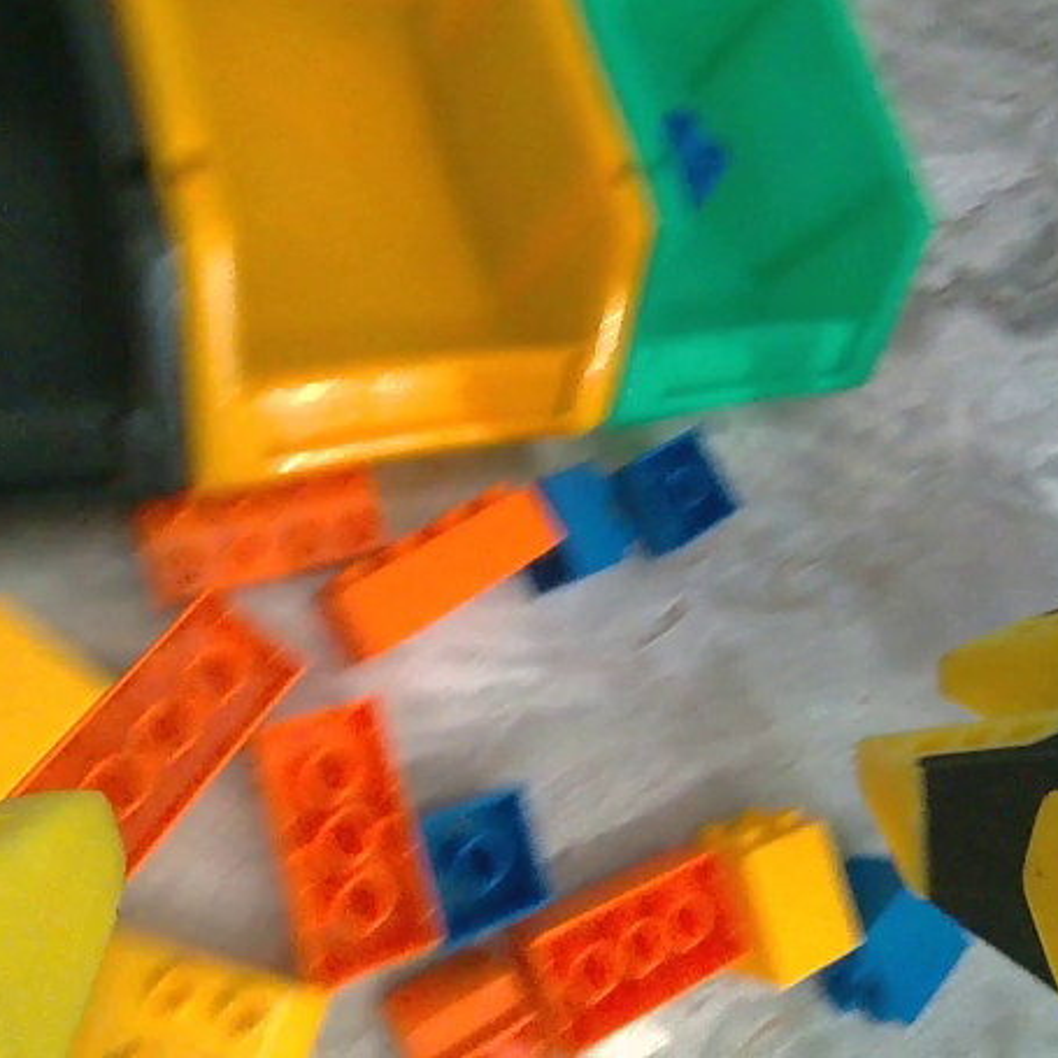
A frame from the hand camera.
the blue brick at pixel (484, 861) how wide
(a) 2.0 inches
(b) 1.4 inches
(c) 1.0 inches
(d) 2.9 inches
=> (c) 1.0 inches
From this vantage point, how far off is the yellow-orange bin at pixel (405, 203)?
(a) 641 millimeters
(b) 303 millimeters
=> (b) 303 millimeters
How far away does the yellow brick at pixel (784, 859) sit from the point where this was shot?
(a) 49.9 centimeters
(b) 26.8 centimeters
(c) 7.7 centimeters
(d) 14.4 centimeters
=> (b) 26.8 centimeters
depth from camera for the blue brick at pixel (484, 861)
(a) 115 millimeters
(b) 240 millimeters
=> (b) 240 millimeters
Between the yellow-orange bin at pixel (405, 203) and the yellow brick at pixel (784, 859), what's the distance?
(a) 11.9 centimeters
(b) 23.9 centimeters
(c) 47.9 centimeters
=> (b) 23.9 centimeters
